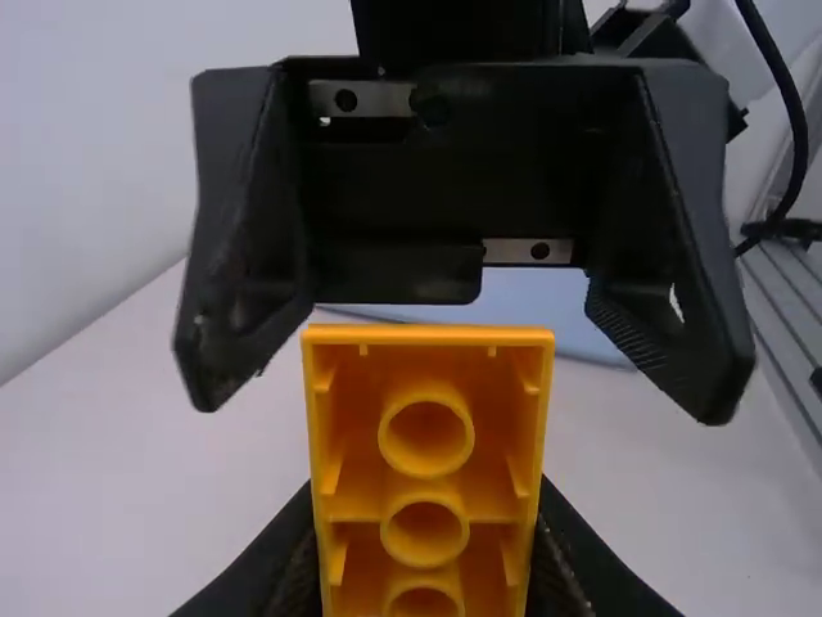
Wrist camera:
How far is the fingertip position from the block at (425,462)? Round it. Estimated at 3cm.
